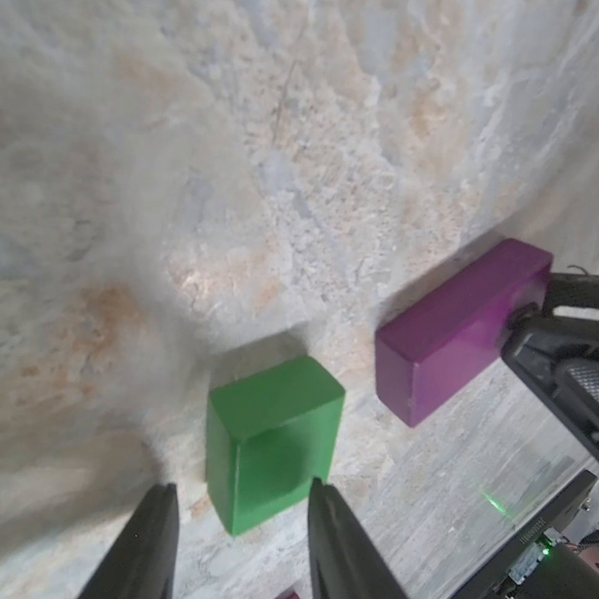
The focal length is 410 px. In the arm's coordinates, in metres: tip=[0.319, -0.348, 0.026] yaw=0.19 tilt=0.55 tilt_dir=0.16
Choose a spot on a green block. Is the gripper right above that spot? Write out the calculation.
Green block: pixel (273, 408)
Going straight down, the gripper lands at: (246, 498)
Error right in the picture ≈ 0.007 m
Error up in the picture ≈ 0.024 m
Picture right, in the arm's axes = (cos(yaw), sin(yaw)) = (cos(0.19), sin(0.19)) = (0.982, 0.189)
Picture up, in the arm's axes = (-sin(yaw), cos(yaw)) = (-0.189, 0.982)
Move = error right * picture right + error up * picture up = 0.007 * (0.982, 0.189) + 0.024 * (-0.189, 0.982) = (0.002, 0.025) m
New position = tip + move = (0.319, -0.348) + (0.002, 0.025) = (0.321, -0.323) m
Length of the move = sqrt(0.002^2 + 0.025^2) = 0.025 m
Lined up (within 0.02 m)? 0.025 >= 0.02, so no
